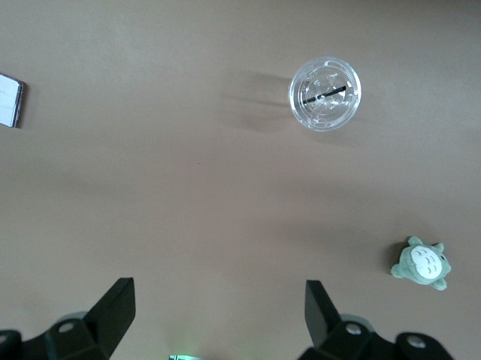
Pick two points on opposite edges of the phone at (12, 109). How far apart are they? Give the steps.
Real size ≈ 8.6 cm
Opposite edges: (12, 78), (12, 127)
Apparent size = 127 - 78 = 49 px
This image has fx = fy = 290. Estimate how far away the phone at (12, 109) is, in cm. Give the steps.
Distance = focal length × real size / apparent size = 290 × 8.6 / 49 = 50.9 cm
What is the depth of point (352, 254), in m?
0.612
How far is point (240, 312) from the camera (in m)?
0.646
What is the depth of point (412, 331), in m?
0.658
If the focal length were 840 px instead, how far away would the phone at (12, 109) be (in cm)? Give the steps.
Distance = focal length × real size / apparent size = 840 × 8.6 / 49 = 147.4 cm
